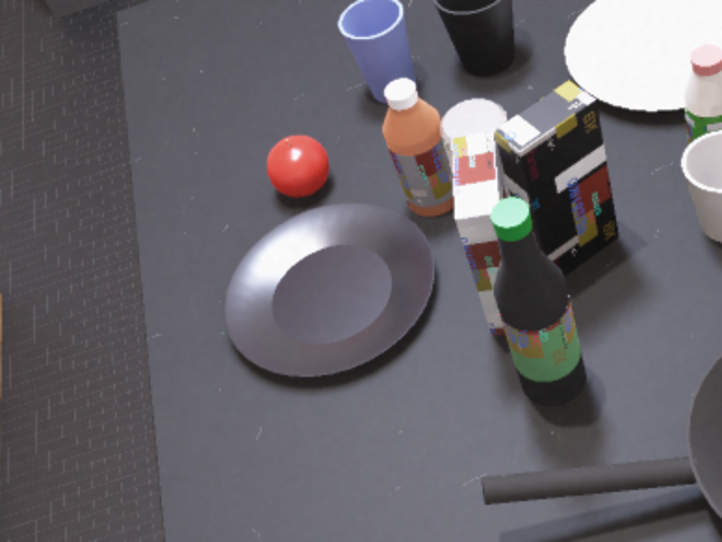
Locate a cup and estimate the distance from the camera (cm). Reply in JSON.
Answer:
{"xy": [383, 49], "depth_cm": 133.7}

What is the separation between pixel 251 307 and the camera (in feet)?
4.11

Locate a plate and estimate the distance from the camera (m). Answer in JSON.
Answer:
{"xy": [329, 288], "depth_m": 1.250}

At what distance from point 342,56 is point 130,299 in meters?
1.13

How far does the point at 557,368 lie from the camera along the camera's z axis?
1055 mm

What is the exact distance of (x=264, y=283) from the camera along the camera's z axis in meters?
1.27

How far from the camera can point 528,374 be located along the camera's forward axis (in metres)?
1.07

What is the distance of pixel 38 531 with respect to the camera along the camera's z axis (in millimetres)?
2187

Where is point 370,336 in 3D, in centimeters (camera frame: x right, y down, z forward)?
(0.9, 6.3, 118.9)

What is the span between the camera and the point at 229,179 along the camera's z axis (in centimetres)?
140.0

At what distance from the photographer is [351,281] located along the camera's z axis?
1.25m

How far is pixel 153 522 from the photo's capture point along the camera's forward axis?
2134 millimetres

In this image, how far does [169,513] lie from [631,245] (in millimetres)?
504

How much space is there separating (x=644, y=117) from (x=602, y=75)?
7.8cm

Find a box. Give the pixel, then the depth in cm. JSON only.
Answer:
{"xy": [561, 175], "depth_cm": 109.2}

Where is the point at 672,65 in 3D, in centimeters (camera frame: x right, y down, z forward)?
(34.1, -22.4, 132.1)
